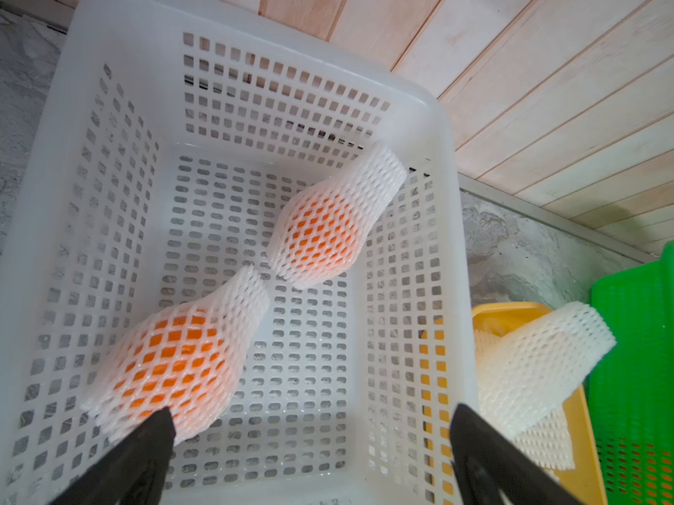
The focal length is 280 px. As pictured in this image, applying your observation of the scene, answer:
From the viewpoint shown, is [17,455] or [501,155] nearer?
[17,455]

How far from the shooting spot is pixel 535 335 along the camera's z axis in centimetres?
28.3

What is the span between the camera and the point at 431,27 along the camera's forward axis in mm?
252

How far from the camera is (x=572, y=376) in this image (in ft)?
0.909

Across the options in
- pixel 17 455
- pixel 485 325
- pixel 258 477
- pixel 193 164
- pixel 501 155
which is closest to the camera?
pixel 17 455

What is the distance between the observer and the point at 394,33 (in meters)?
0.257

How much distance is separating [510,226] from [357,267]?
25.6 centimetres

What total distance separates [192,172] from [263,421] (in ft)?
0.698

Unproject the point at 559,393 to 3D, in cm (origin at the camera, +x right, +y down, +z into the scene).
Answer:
(19.8, 11.9, 27.3)

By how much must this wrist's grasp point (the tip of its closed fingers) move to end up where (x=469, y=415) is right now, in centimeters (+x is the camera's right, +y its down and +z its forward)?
(4.8, -0.7, -0.6)

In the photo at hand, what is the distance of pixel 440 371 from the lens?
206 mm

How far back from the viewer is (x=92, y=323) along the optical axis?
6.21 inches

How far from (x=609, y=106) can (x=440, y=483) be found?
1.221ft

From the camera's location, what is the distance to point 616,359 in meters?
0.395

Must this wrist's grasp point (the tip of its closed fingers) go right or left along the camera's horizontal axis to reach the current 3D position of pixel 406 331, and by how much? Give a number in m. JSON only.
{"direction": "right", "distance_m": 0.066}

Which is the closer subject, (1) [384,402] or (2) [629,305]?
(1) [384,402]

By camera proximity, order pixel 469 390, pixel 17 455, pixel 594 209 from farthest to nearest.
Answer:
pixel 594 209 → pixel 469 390 → pixel 17 455

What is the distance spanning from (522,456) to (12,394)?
0.192 m

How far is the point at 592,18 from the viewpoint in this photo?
245 millimetres

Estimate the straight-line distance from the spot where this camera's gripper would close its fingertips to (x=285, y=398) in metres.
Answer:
0.165

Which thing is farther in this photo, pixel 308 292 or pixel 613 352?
pixel 613 352

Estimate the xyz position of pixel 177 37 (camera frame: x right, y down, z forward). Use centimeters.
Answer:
(-10.2, -12.9, 17.4)

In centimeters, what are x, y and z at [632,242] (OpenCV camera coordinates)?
(51.3, -1.6, 55.1)

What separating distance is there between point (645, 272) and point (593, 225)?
139 mm

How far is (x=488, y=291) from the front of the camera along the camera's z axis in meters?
0.376

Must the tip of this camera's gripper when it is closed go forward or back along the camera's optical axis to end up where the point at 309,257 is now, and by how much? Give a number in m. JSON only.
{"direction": "forward", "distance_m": 0.128}

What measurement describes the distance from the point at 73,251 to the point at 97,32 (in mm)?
116
